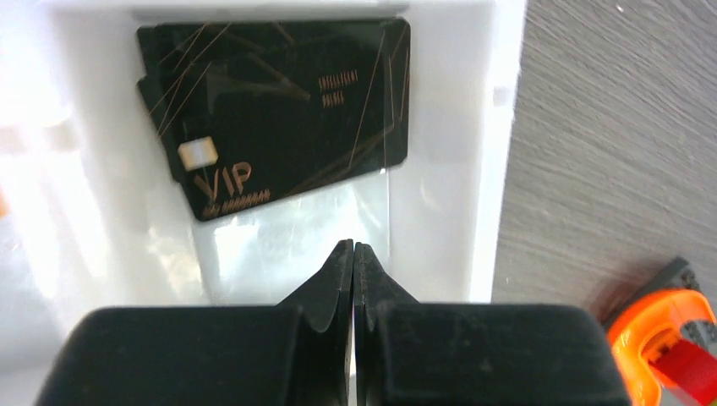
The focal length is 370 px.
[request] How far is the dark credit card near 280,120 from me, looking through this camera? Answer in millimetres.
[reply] 132
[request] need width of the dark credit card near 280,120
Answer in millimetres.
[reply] 57
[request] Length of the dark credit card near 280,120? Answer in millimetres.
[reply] 93
